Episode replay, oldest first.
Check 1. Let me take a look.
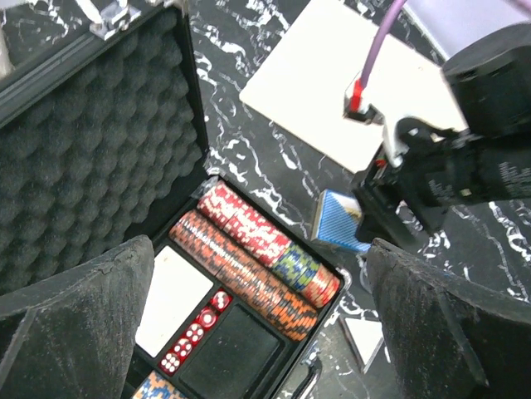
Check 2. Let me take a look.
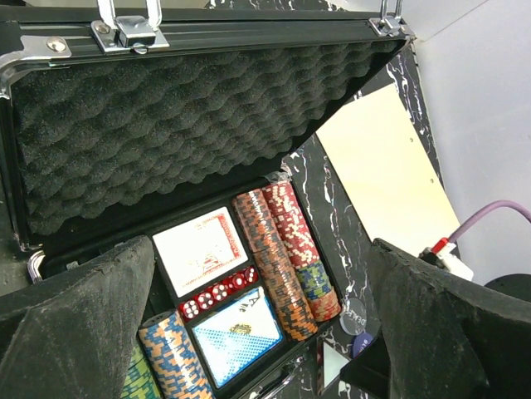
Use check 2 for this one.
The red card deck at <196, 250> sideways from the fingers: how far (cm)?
6.8 centimeters to the left

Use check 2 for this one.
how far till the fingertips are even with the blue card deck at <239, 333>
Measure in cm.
About 5.2 centimeters

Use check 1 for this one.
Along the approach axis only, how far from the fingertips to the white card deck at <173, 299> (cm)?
About 7.7 centimeters

